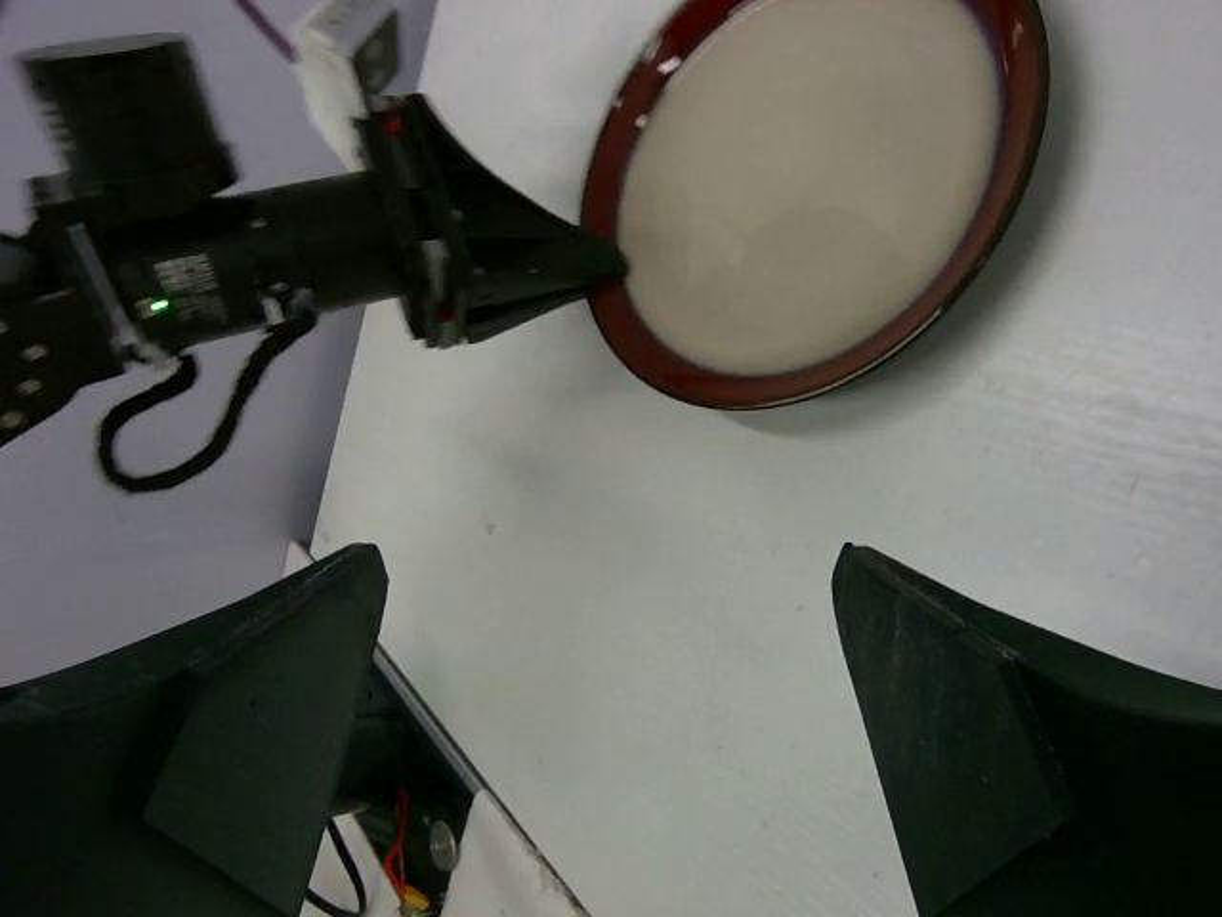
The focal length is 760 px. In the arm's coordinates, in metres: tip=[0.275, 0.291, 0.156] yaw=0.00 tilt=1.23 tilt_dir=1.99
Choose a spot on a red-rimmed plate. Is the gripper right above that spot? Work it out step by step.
Red-rimmed plate: pixel (1028, 39)
Spot straight below the gripper: (961, 570)
Gap right in the picture ~ 0.044 m
Gap up in the picture ~ 0.160 m
Picture right, in the arm's axes = (cos(yaw), sin(yaw)) = (cos(0.00), sin(0.00)) = (1.000, 0.000)
Picture up, in the arm's axes = (-sin(yaw), cos(yaw)) = (0.000, 1.000)
Move = gap right * picture right + gap up * picture up = 0.044 * (1.000, 0.000) + 0.160 * (0.000, 1.000) = (0.044, 0.160) m
Goal = tip + move = (0.275, 0.291) + (0.044, 0.160) = (0.319, 0.451) m
Distance to move = sqrt(0.044**2 + 0.160**2) = 0.166 m
Lined up (within 0.02 m)? 0.166 >= 0.02, so no
